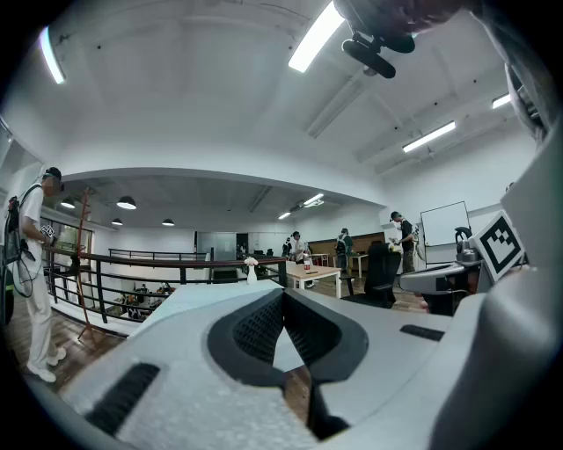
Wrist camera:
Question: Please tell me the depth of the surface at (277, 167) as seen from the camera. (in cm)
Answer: 202.3

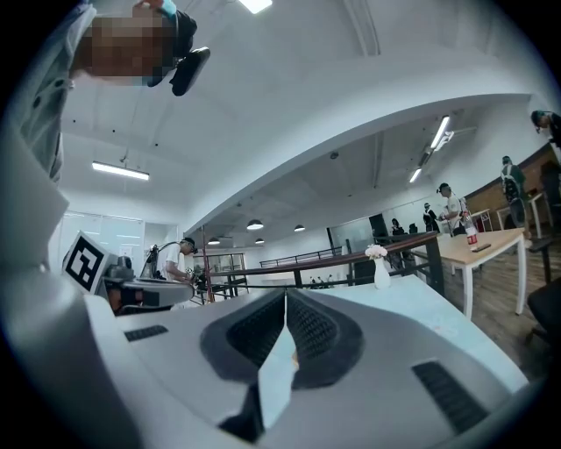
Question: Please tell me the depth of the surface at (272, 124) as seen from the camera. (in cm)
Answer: 179.9

